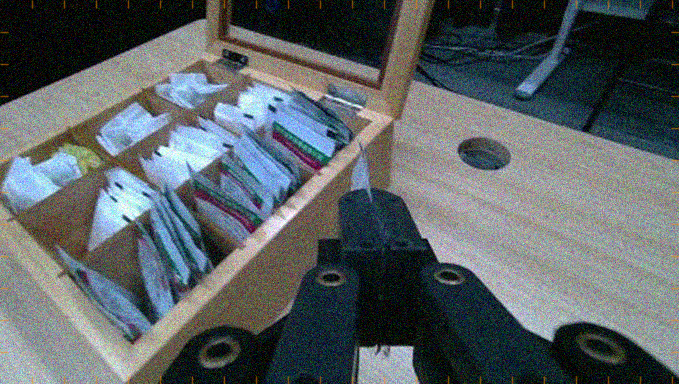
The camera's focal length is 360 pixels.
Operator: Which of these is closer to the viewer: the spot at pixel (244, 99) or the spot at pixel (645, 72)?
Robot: spot at pixel (244, 99)
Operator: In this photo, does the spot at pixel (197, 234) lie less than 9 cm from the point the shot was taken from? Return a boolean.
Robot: False
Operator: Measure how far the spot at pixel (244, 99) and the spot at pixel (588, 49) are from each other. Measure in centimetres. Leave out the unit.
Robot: 199.3
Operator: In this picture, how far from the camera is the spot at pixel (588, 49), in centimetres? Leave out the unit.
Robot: 171.2
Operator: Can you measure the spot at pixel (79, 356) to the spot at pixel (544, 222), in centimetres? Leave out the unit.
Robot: 35.4
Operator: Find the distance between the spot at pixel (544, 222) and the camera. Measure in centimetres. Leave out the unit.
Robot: 28.7
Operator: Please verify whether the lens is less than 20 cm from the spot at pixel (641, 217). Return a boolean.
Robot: False
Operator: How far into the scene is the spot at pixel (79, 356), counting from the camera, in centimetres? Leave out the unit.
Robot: 23.3
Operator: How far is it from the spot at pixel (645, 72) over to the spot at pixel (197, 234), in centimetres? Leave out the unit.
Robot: 206.5
